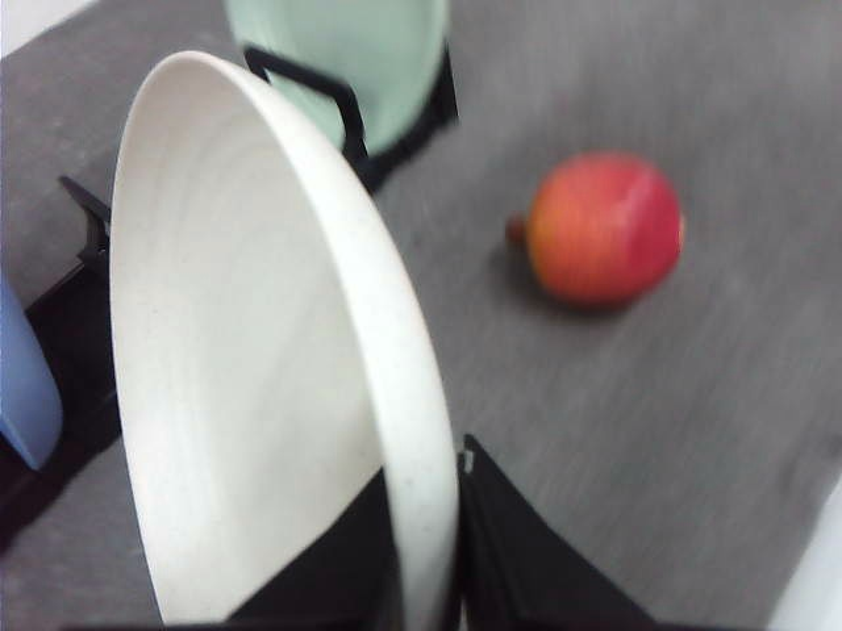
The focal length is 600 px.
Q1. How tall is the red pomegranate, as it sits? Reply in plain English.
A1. Its top is 70 mm up.

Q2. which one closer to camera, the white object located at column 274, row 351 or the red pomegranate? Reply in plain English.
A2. The white object is closer.

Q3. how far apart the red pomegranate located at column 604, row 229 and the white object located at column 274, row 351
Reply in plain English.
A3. Roughly 175 mm.

